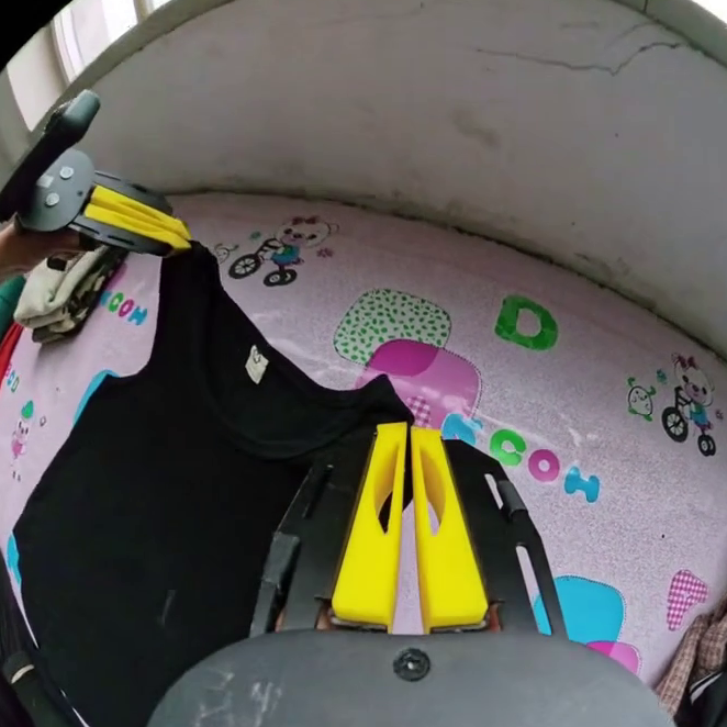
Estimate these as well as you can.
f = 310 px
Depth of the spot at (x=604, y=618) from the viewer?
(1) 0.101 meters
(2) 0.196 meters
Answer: (2) 0.196 meters
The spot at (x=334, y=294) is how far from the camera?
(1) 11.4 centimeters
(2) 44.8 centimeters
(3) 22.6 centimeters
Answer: (2) 44.8 centimeters
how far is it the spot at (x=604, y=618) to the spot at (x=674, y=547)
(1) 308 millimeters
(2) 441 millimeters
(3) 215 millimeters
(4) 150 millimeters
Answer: (4) 150 millimeters
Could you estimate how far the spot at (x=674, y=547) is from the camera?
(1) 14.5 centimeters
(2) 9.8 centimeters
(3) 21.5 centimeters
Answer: (3) 21.5 centimeters
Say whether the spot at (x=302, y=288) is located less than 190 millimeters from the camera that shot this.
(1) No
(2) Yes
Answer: (1) No
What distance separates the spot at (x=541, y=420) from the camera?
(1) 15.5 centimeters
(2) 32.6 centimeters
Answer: (2) 32.6 centimeters
